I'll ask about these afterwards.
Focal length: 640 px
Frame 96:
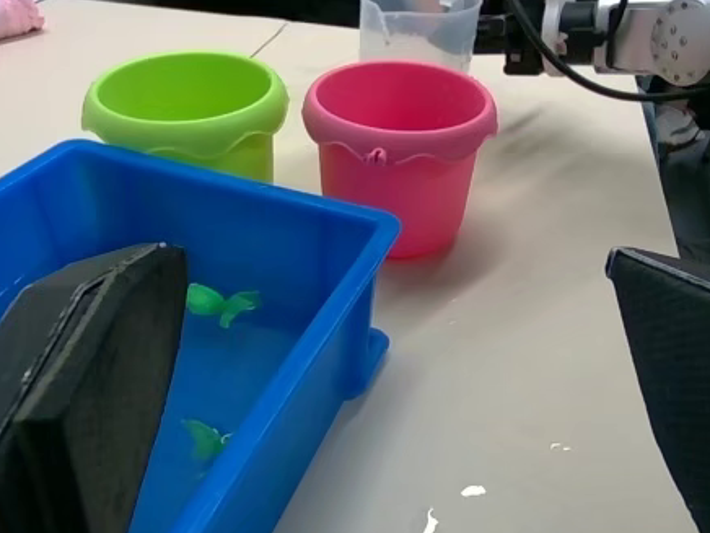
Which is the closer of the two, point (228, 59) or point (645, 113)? Going with point (228, 59).
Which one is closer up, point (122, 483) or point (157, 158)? That's point (122, 483).
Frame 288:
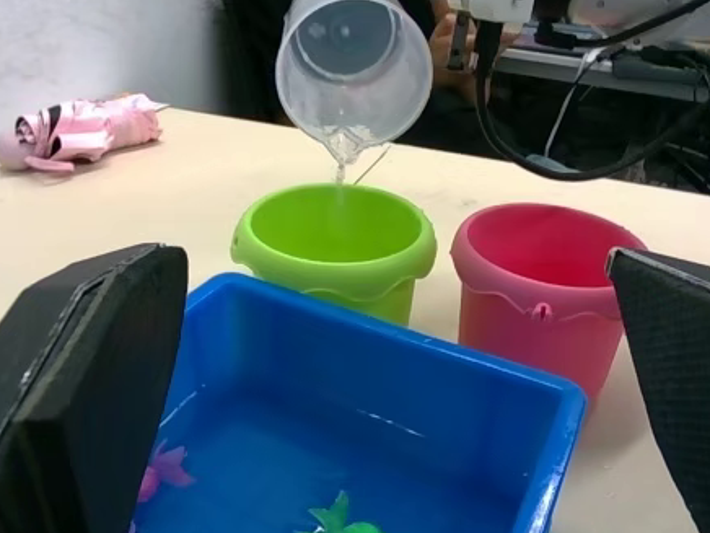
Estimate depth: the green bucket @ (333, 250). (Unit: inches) Estimated at 17.0in.
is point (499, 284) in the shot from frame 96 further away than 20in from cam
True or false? False.
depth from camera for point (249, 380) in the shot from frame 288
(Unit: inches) About 14.2in.
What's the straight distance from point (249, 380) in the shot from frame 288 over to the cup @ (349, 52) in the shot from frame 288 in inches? Around 8.5in.
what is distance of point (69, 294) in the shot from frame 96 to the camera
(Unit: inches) Approximately 2.9in.
